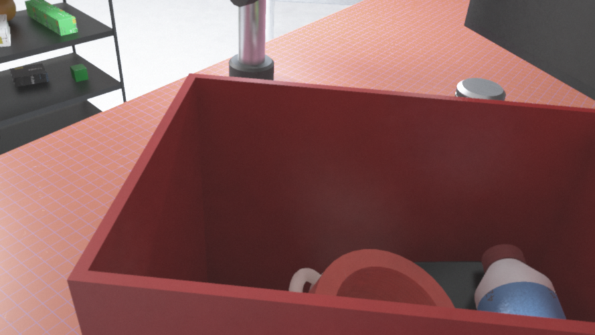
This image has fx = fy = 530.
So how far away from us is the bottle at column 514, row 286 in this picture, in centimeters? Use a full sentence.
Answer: The estimated depth of the bottle at column 514, row 286 from the camera is 34.6 centimetres.
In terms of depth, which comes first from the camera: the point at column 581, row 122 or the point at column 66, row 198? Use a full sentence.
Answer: Of the point at column 581, row 122 and the point at column 66, row 198, the camera is closer to the point at column 581, row 122.
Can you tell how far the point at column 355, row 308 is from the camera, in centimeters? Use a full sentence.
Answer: The scene depth at the point at column 355, row 308 is 21.3 centimetres.
